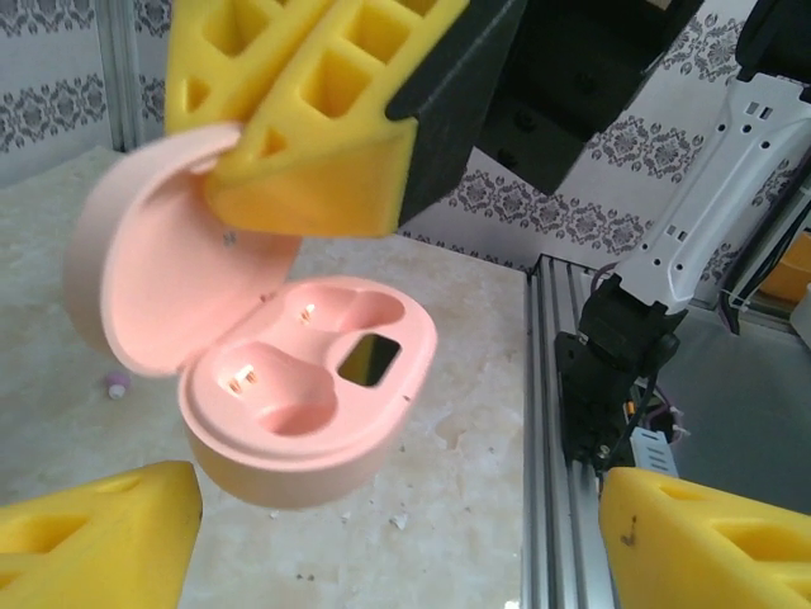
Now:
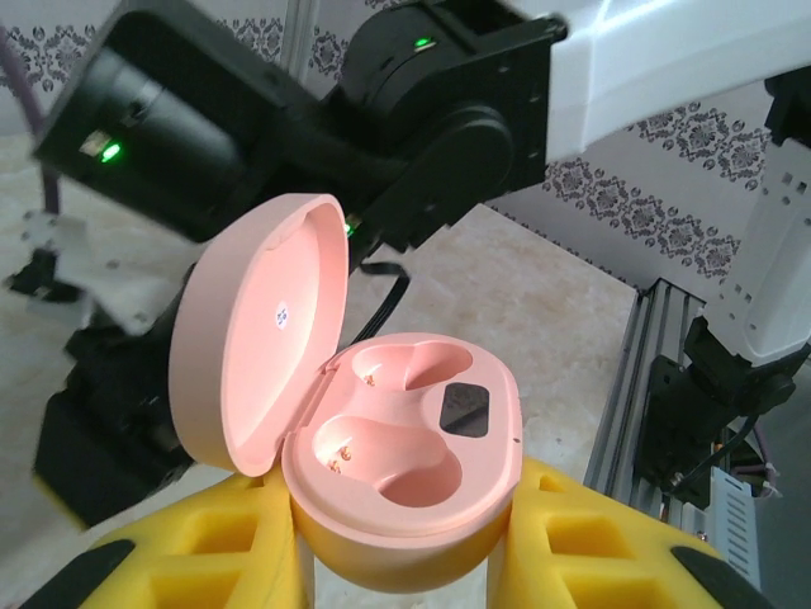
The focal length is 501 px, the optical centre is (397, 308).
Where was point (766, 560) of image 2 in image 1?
hidden
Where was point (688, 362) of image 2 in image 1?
[583, 334]
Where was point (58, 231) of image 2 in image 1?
out of view
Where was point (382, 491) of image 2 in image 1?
moved
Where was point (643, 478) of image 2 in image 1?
[574, 461]
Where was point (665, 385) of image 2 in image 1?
[571, 360]
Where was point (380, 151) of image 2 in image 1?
hidden
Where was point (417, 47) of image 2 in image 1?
hidden
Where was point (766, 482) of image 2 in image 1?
[674, 425]
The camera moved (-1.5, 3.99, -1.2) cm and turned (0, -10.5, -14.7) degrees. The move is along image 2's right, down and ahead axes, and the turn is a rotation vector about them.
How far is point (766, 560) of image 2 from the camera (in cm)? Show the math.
In image 1: hidden, so can't triangulate
Depth: about 43.4 cm
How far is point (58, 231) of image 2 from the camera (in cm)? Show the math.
In image 1: out of view, so can't triangulate
Depth: about 22.3 cm
